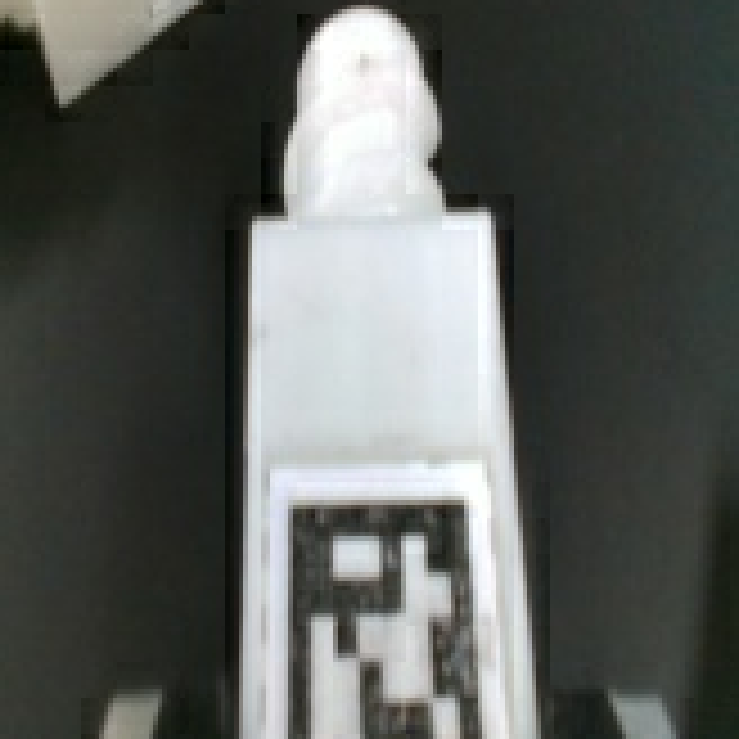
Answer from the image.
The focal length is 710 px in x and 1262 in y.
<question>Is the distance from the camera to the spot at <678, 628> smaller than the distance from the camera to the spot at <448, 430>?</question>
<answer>no</answer>
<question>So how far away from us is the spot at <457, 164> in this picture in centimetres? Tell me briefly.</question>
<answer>Maybe 13.3 centimeters.</answer>
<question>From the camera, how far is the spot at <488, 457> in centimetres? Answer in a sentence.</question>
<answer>The camera is 7.5 centimeters from the spot at <488, 457>.</answer>
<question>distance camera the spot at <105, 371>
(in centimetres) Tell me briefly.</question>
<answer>Depth: 11.7 centimeters.</answer>
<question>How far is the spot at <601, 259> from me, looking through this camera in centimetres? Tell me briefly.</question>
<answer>Somewhere near 12.9 centimeters.</answer>
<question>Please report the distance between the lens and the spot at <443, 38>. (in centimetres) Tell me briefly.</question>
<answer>Looks like 14.2 centimeters.</answer>
